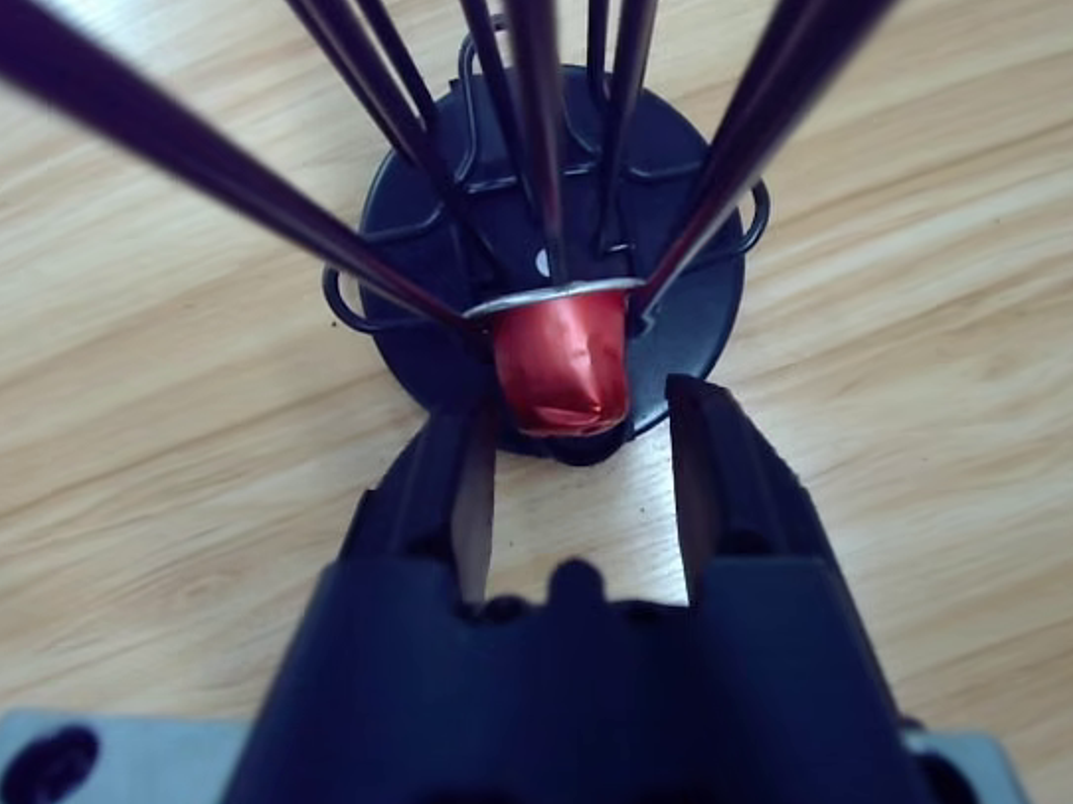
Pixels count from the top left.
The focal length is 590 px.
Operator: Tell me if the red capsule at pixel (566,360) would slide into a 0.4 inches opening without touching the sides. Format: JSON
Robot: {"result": false}
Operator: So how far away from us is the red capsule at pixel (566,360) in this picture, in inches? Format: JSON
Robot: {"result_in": 4.4}
